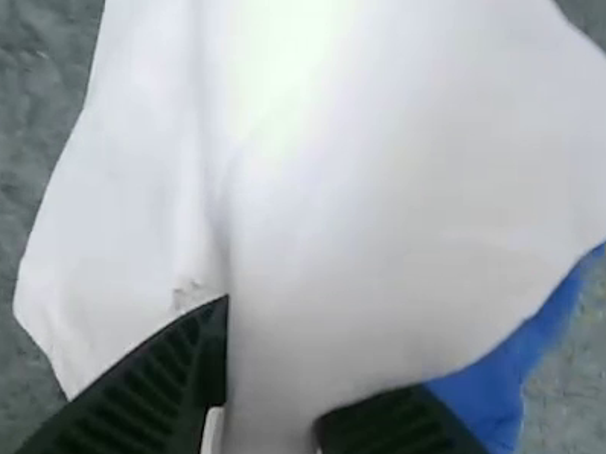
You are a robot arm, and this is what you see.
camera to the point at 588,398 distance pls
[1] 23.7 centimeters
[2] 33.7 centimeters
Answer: 2
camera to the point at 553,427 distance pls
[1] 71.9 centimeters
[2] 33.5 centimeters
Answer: 2
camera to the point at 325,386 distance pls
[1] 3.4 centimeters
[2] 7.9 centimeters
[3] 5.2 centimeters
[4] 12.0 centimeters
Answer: 4
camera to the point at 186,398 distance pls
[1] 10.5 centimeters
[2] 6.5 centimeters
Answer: 1
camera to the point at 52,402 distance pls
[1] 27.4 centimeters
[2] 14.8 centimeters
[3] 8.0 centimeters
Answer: 1
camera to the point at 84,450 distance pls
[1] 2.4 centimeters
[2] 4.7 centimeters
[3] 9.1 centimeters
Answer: 3
